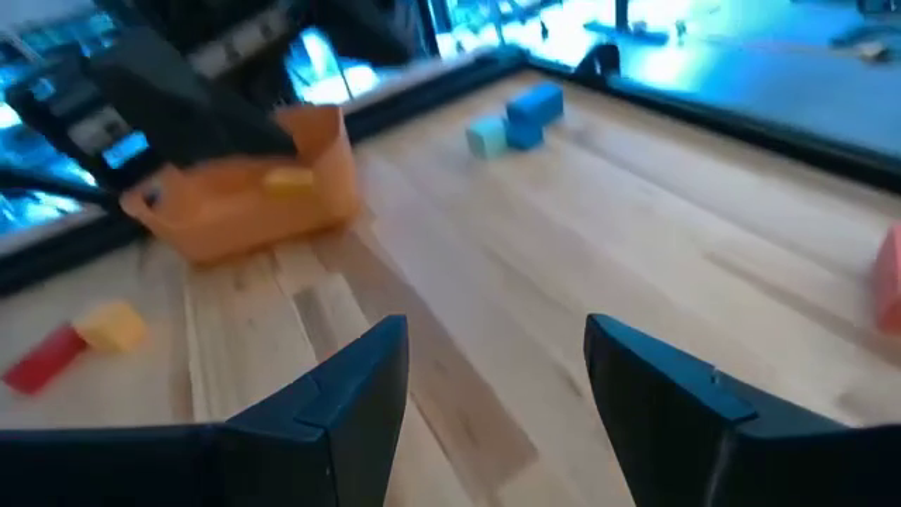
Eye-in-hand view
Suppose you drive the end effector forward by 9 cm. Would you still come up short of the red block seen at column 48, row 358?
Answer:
Yes.
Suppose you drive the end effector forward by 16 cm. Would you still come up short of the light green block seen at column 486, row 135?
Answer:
Yes.
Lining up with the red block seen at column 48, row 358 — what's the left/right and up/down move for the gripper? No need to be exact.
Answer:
Left by 34 cm and down by 15 cm.
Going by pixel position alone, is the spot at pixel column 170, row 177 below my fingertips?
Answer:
No.
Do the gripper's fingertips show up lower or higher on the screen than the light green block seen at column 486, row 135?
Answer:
Lower.
